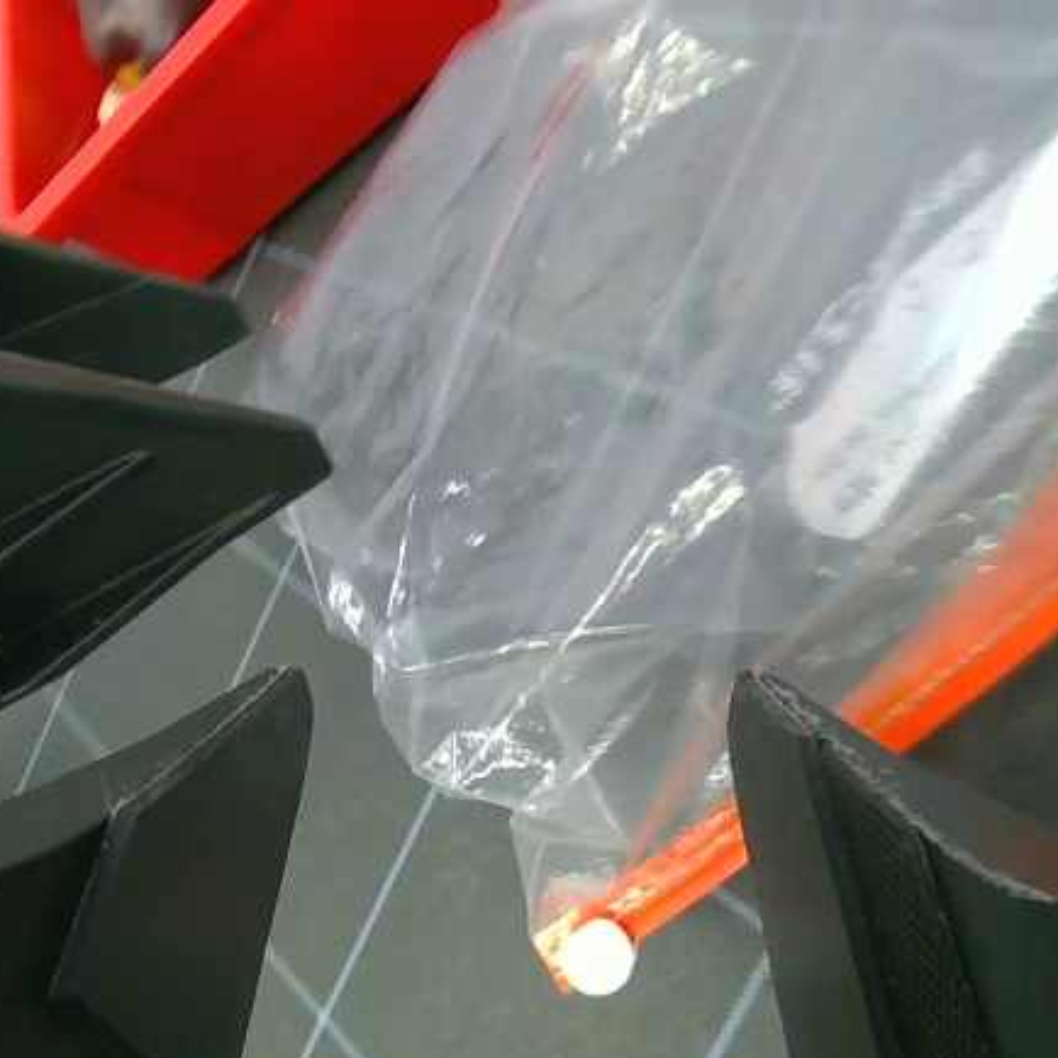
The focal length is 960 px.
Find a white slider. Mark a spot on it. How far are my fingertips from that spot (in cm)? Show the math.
Where the fingertips would meet: at (514, 699), depth ≈ 14.9 cm
White slider: at (596, 954), depth ≈ 19.8 cm
Forward = object depth - fingertip depth = 19.8 - 14.9 = 4.9 cm
Right of the fingertips ≈ 1.6 cm
Down from the fingertips ≈ 5.9 cm
Total distance = √(forward² + right² + down²) = √(4.9² + 1.6² + 5.9²) = 7.8 cm
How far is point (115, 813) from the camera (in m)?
0.085
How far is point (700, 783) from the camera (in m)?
0.233
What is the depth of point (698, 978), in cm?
22.9
